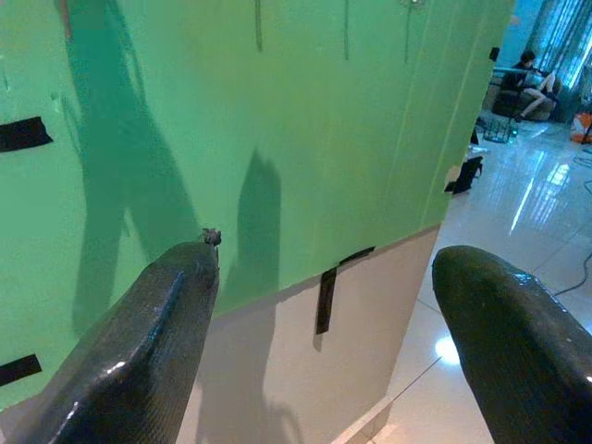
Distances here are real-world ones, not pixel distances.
Prompt: What's the as-the-crow-flies distance from point (196, 263) to point (141, 197)?
Response: 216 millimeters

Prompt: So how far away from us is point (388, 415) in this picture?
Response: 855 millimeters

Prompt: Depth reading at point (25, 297)?
Response: 247 millimeters

Prompt: Of point (151, 312) and point (141, 197), which sits deeper in the scene?
Response: point (141, 197)

Prompt: what is distance of point (196, 263) to the camera
Response: 83 millimeters

